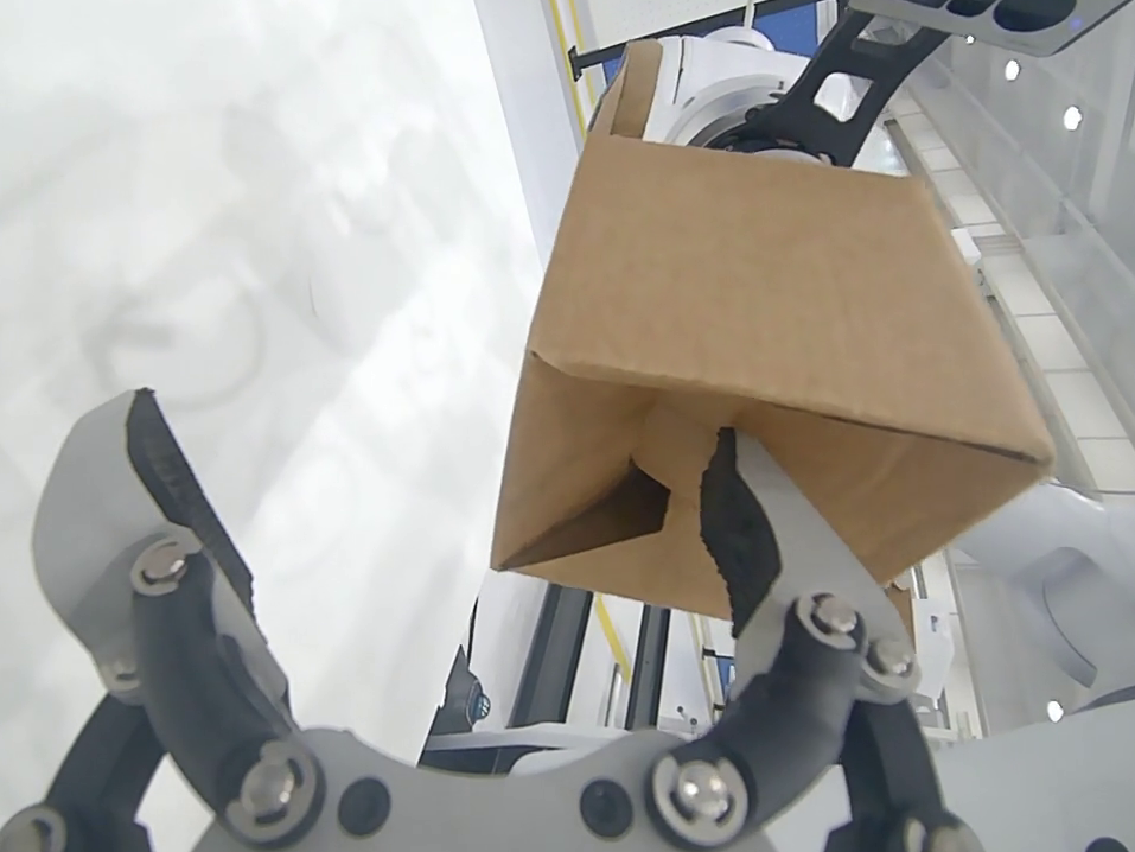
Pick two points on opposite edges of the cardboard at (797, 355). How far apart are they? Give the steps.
Actual size ≈ 8.0 cm
Opposite edges: (540, 297), (1037, 411)
Size in the image = √((1037 − 540)² + (411 − 297)²) = 510 px
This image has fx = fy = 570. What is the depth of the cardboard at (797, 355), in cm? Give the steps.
Distance from the camera = focal length × actual size ÷ size in the image = 570 × 8.0 ÷ 510 = 8.9 cm
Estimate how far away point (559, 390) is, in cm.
9.7
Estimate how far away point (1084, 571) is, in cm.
41.1
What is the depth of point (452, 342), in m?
0.455
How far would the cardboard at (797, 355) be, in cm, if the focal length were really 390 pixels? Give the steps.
Distance from the camera = focal length × actual size ÷ size in the image = 390 × 8.0 ÷ 510 = 6.1 cm
